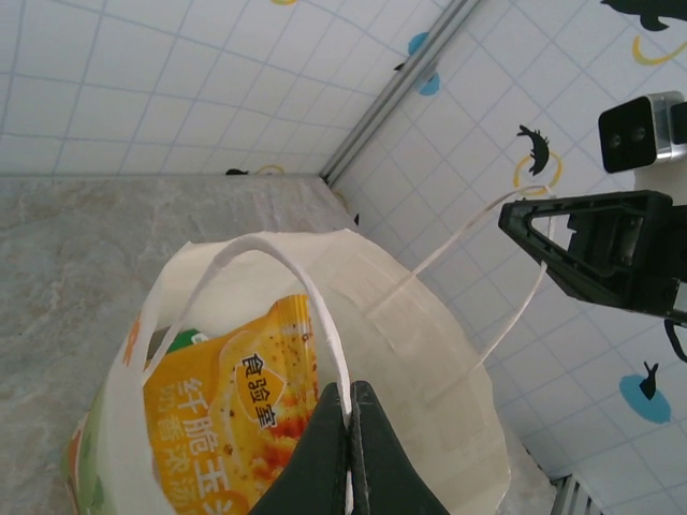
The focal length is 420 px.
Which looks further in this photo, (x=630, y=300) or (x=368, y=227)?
(x=368, y=227)

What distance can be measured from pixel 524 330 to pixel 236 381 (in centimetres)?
67.5

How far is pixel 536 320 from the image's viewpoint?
0.721 meters

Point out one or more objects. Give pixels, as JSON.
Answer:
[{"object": "paper bag", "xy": [429, 366]}]

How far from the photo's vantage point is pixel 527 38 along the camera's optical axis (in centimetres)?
66.5

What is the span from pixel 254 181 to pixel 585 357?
0.622 meters

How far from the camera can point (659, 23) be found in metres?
0.568

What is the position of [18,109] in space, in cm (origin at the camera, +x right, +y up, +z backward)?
(-33.0, 15.3, -42.5)

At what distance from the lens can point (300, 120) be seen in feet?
2.369

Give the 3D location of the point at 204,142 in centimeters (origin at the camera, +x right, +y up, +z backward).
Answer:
(-20.5, 17.5, -62.4)

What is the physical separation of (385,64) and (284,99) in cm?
20.6

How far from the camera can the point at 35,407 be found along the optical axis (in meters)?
0.337

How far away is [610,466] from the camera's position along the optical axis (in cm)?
69.1

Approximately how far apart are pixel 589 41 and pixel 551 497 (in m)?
0.703

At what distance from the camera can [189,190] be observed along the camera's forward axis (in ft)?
1.988

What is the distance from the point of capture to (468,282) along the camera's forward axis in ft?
2.566

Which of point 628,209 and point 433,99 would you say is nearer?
point 628,209

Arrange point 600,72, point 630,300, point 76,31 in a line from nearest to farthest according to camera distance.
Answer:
point 630,300 < point 76,31 < point 600,72
